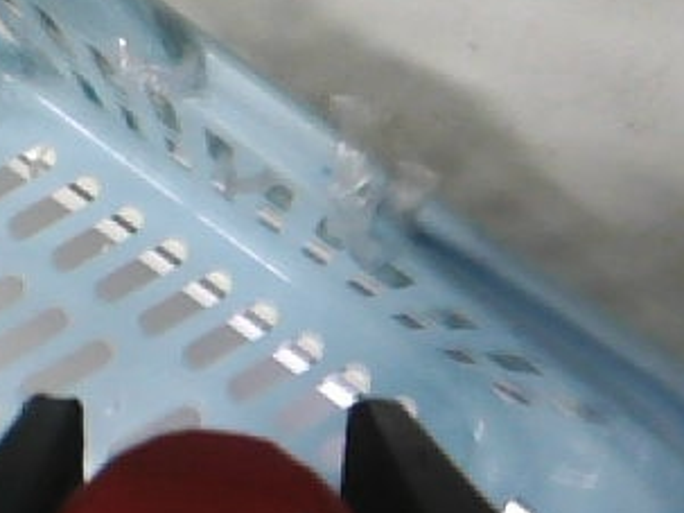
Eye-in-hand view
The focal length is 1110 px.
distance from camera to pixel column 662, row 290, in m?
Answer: 0.273 m
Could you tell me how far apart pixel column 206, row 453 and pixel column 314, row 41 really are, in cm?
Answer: 23.5 cm
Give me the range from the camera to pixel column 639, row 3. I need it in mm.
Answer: 295 mm
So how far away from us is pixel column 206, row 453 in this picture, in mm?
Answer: 101 mm
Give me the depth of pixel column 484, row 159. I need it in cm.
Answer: 29.6 cm
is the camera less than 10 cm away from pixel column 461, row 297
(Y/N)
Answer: N
